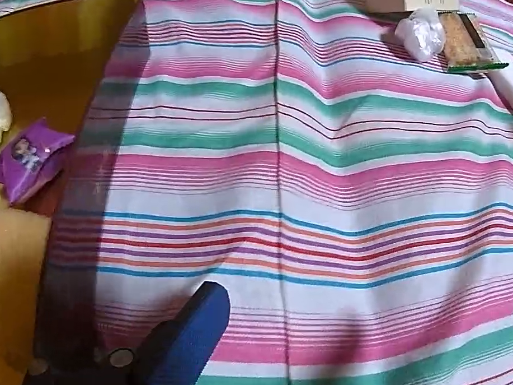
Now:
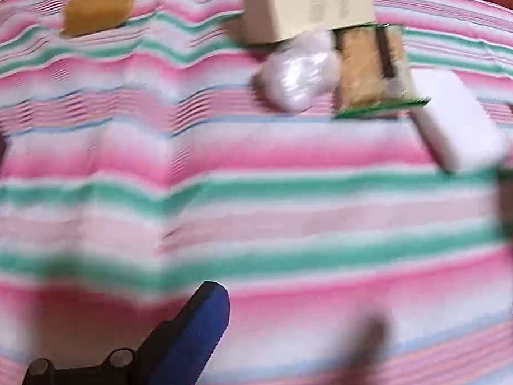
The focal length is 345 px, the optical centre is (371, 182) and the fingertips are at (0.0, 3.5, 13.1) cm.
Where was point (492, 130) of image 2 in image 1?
out of view
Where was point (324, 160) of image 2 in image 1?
[446, 94]
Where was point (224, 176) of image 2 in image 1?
[381, 94]
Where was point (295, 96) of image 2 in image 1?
[424, 50]
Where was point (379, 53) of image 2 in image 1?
[467, 31]
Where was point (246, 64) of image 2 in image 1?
[373, 25]
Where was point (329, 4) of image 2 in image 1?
out of view
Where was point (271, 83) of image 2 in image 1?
[407, 38]
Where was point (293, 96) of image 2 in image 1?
[423, 49]
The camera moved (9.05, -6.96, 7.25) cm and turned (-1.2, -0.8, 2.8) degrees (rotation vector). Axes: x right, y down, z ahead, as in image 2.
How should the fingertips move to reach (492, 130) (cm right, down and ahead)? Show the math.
Match in image 1: out of view, so can't triangulate
Estimated depth ≈ 24.8 cm
Right of the camera ≈ 9.2 cm
Down from the camera ≈ -3.9 cm
From the fingertips = (right, down, depth) - fingertips = (9.2, -3.9, 24.8) - (0.0, 3.5, 13.1) = (9.2, -7.4, 11.7) cm
If I closed now, would that point be between the fingertips? no
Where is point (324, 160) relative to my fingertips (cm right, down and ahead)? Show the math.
Match in image 1: (446, 94)
Lens distortion: small
With the camera's turn undone = (446, 94) rotated by (1.2, 0.8, -2.8) degrees = (447, 82)
Shift in x = 447 - 324 = 123 px
Pixels from centre = 447 - 371 = 76 px
Depth = (focal length × move right - pixels from centre × move ahead) / shift = (345 × 9.05 - 76 × 7.25) / 123 = (3122.25 - 551) / 123 = 2571.25 / 123 = 20.9 cm
Right of the camera = (x - centre x) × depth / focal length = (324 - 371) × 20.9 / 345 = -2.8 cm
Down from the camera = (y - centre y) × depth / focal length = (160 - 182) × 20.9 / 345 = -1.3 cm
From the fingertips = (right, down, depth) - fingertips = (-2.8, -1.3, 20.9) - (0.0, 3.5, 13.1) = (-2.8, -4.8, 7.8) cm
If I closed now, would that point be between the fingertips? no
